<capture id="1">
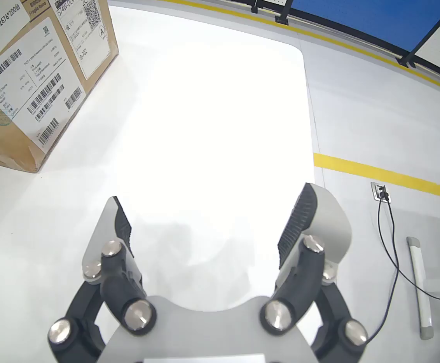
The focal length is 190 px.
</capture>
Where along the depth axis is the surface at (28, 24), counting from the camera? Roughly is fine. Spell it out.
one hundred thirty-nine millimetres
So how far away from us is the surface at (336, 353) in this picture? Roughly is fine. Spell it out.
fifty-nine millimetres
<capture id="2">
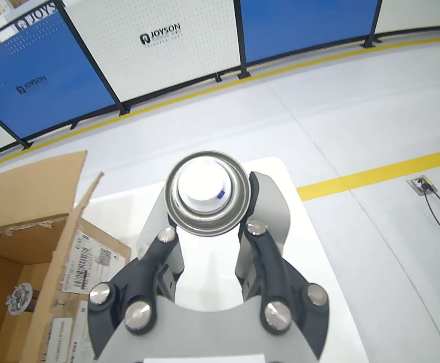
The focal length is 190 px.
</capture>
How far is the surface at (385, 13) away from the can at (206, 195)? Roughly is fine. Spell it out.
three thousand eighty-four millimetres
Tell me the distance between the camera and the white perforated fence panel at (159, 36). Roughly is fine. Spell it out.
one thousand seven hundred fifty-eight millimetres
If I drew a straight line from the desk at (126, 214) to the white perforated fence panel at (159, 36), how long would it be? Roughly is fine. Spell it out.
two thousand twenty-nine millimetres
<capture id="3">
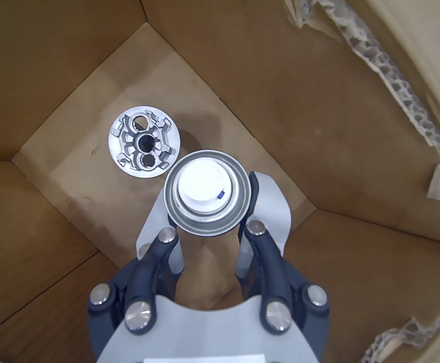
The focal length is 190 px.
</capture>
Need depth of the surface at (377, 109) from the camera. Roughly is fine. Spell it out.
seventy-eight millimetres
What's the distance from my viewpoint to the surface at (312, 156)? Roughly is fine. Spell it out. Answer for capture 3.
one hundred fifty-two millimetres
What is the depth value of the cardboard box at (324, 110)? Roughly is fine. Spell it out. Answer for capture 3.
one hundred four millimetres
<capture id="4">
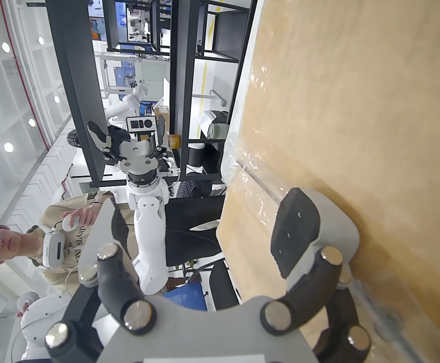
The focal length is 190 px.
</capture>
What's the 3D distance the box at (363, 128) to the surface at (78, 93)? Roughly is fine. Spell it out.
six hundred sixty-one millimetres
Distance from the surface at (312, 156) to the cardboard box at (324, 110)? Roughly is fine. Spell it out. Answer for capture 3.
fifty-five millimetres
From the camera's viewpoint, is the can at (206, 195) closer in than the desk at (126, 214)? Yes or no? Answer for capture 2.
yes
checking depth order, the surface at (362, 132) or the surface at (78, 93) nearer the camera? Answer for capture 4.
the surface at (362, 132)
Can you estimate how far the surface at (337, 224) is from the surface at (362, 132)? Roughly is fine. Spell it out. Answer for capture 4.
thirty-eight millimetres
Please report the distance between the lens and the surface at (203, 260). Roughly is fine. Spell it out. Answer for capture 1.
one hundred eighty-six millimetres
